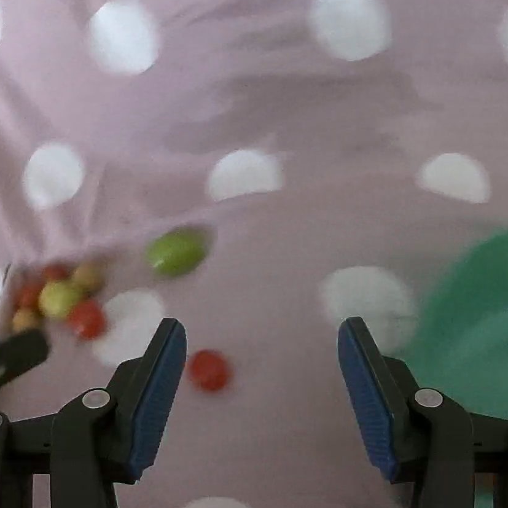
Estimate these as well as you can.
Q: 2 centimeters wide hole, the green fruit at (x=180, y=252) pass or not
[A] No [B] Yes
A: A
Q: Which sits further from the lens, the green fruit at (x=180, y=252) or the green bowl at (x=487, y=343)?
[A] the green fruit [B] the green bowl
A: A
